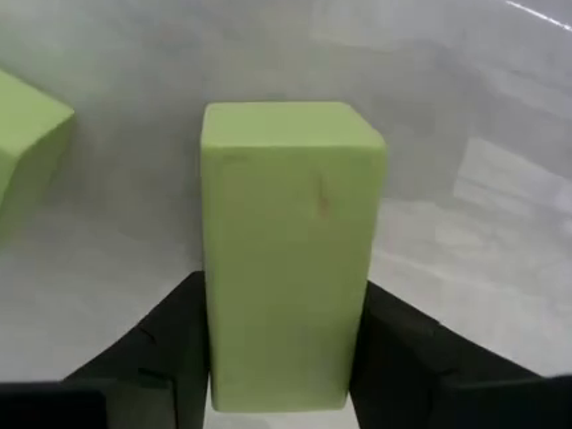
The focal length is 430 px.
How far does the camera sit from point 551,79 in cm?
10.3

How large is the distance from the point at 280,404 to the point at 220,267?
0.037 metres

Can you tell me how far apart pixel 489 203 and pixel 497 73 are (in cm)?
3.3

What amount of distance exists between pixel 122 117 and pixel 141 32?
0.019 meters

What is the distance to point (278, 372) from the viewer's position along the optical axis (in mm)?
89

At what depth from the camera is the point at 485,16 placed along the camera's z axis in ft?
0.313

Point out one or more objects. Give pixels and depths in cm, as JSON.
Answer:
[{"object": "block", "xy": [287, 251], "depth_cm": 7.8}]

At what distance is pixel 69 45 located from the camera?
88 millimetres

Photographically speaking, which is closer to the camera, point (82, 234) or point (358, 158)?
point (358, 158)

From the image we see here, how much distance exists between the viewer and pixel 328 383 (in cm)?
9.2

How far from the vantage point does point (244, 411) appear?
93mm

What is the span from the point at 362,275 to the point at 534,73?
6.2 centimetres

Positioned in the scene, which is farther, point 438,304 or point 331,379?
point 438,304

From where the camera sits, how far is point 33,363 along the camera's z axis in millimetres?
127

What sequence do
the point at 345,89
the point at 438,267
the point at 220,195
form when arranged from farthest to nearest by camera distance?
the point at 438,267 > the point at 345,89 > the point at 220,195

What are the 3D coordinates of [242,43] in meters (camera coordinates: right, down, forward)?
(-0.010, -0.036, 0.092)

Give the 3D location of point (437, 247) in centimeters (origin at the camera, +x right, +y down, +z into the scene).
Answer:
(4.0, 0.9, 12.1)

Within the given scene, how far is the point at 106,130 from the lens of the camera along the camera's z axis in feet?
0.319
